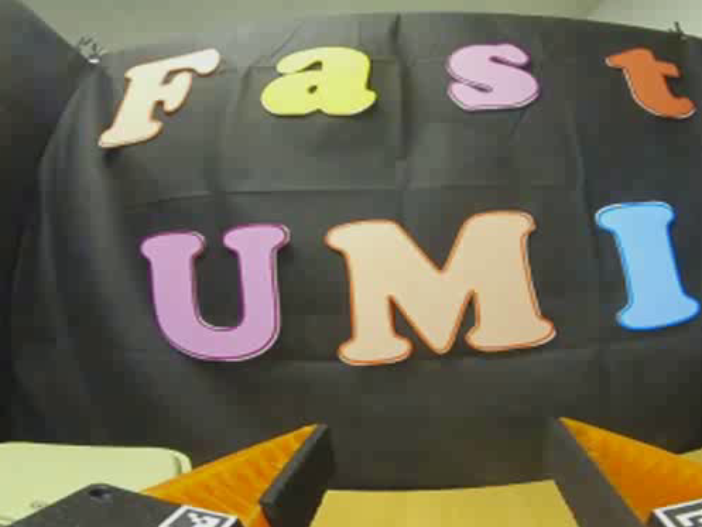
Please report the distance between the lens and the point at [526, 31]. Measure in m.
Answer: About 0.804 metres.
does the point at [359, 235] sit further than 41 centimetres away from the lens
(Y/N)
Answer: Y.
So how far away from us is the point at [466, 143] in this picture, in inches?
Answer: It's 30.0 inches away.
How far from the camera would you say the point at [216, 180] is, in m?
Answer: Approximately 0.824 metres.
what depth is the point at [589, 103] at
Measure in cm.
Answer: Somewhere near 70.9 centimetres.
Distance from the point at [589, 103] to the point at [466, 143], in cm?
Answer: That's roughly 26.5 centimetres.
